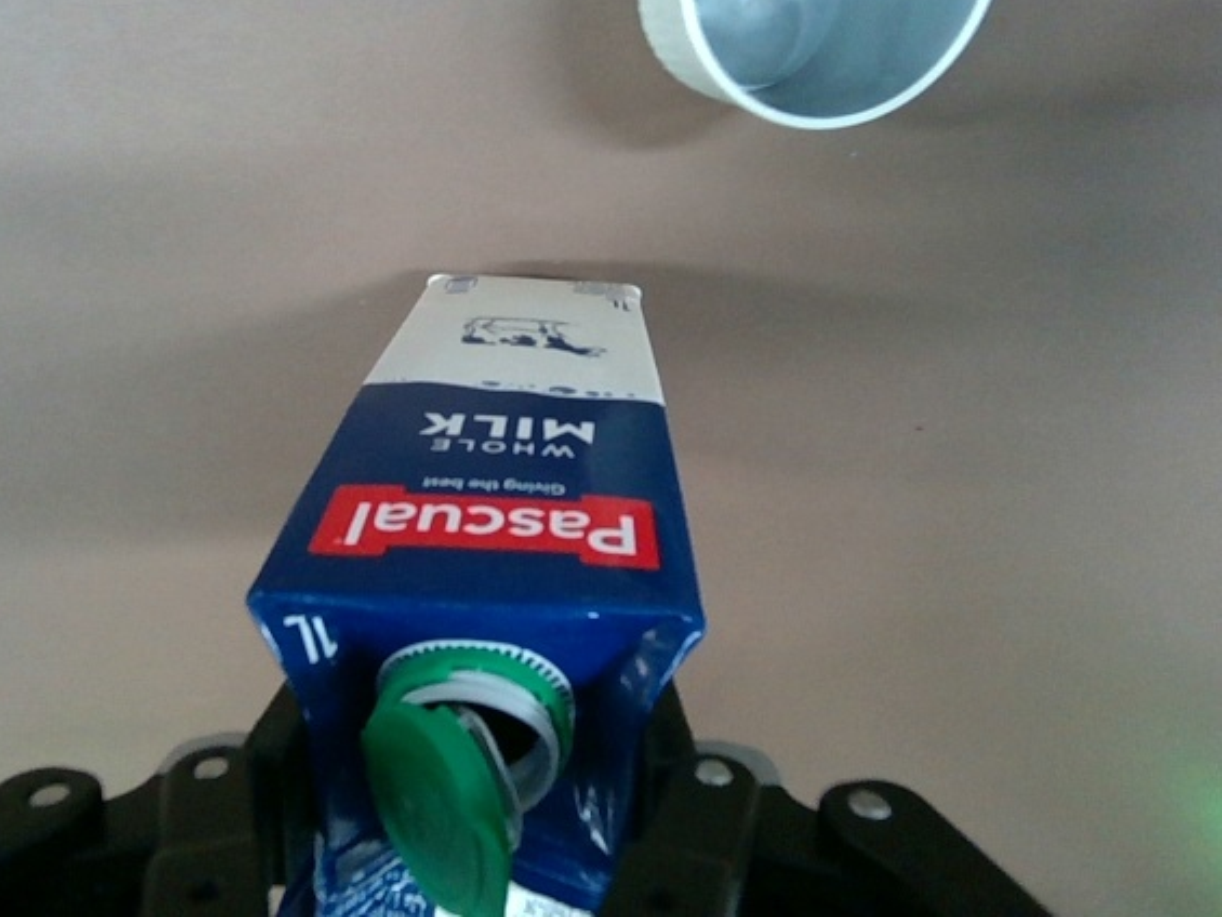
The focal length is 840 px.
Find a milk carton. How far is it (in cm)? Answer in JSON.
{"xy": [474, 597], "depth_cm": 12.1}
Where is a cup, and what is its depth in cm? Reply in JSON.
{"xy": [812, 3], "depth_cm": 29.8}
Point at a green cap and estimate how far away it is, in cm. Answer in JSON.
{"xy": [435, 792], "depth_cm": 11.6}
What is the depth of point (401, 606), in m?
0.12
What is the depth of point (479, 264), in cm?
33.3
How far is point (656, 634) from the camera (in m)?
0.12
